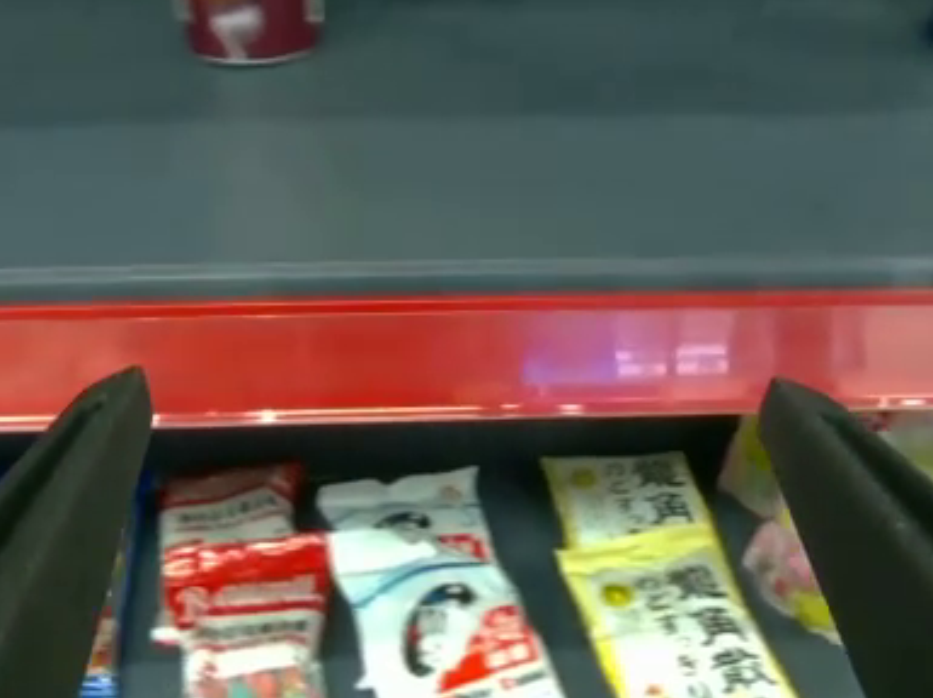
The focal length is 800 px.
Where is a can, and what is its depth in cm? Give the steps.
Pixel: (253, 23)
Opposite edges: (185, 25), (321, 25)
Span in pixels = 321 - 185 = 136 px
Physical span ~ 5.8 cm
Depth = focal length * physical span / span in pixels = 800 * 5.8 / 136 = 34.1 cm
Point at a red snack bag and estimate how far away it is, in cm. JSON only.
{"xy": [248, 590], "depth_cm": 56.0}
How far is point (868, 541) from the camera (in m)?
0.104
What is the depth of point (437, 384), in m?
0.239
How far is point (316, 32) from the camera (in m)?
0.356
